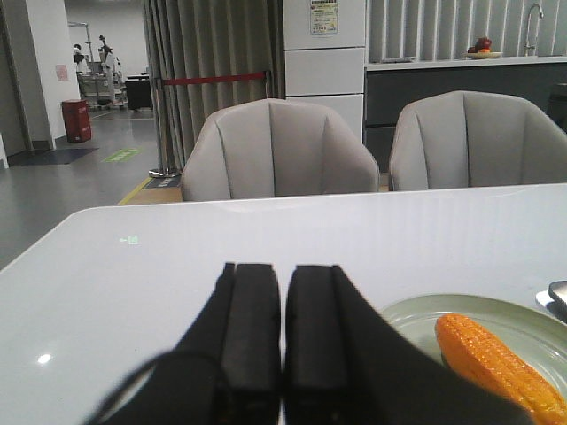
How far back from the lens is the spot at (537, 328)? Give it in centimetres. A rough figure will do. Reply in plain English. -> The spot at (537, 328) is at a depth of 41 centimetres.
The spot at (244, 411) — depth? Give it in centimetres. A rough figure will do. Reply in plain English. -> The spot at (244, 411) sits 7 centimetres from the camera.
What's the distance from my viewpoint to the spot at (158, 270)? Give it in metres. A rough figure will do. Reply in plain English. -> From the viewpoint of this photo, the spot at (158, 270) is 0.60 metres away.
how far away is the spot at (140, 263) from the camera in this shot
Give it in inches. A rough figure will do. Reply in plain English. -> The distance between the lens and the spot at (140, 263) is 24 inches.
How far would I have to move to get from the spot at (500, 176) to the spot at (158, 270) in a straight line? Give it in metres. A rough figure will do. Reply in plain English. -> The spot at (500, 176) and the spot at (158, 270) are 0.96 metres apart.
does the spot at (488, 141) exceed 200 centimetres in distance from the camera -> Nope.
